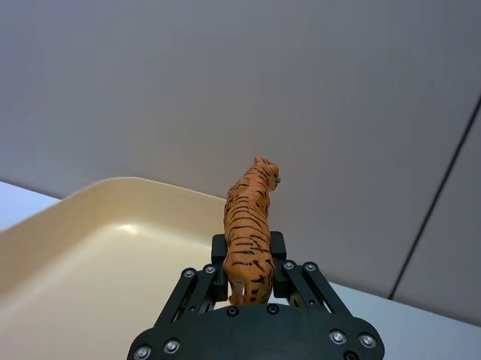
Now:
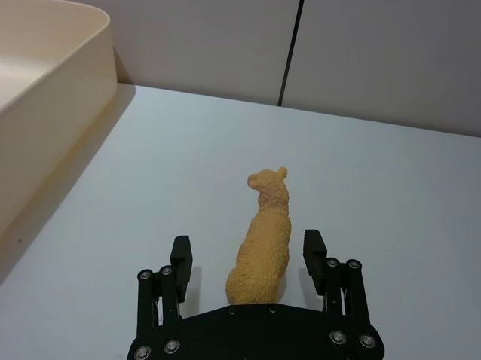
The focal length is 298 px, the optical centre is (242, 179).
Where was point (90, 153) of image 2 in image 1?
hidden
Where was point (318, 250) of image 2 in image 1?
on the gripper
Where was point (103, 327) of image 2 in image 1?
out of view
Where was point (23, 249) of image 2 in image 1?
out of view
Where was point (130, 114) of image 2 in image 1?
hidden
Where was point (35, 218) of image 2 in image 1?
out of view
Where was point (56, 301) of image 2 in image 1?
out of view
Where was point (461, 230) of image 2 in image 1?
out of view
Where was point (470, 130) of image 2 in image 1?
out of view
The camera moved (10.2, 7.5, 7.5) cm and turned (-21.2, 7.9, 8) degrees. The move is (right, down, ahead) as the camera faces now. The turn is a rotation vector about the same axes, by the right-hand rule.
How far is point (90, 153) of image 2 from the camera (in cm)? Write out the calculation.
Match in image 1: hidden, so can't triangulate
Depth ≈ 27.6 cm
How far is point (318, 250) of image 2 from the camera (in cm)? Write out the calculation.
Match in image 1: it moves with the camera, so can't triangulate
Depth ≈ 16.4 cm
